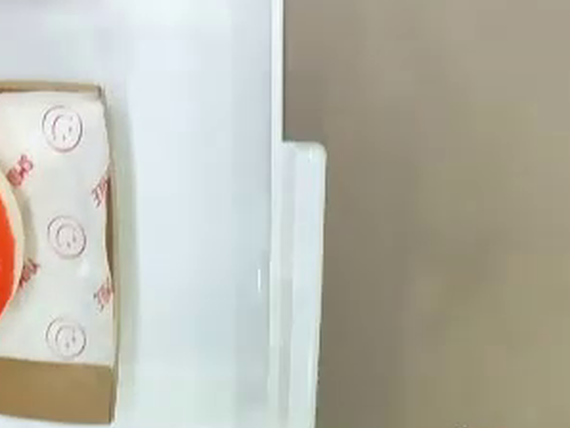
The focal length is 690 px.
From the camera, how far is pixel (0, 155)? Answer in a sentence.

The range from the camera to pixel (0, 155) is 10.4 inches.

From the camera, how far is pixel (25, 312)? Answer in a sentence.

The range from the camera to pixel (25, 312) is 10.9 inches.

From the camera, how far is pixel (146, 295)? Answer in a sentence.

The range from the camera to pixel (146, 295) is 10.7 inches.

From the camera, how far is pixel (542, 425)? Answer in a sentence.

The range from the camera to pixel (542, 425) is 11.2 inches.

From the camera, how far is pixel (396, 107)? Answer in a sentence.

The range from the camera to pixel (396, 107) is 10.1 inches.

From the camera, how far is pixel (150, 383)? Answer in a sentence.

The range from the camera to pixel (150, 383) is 11.0 inches.

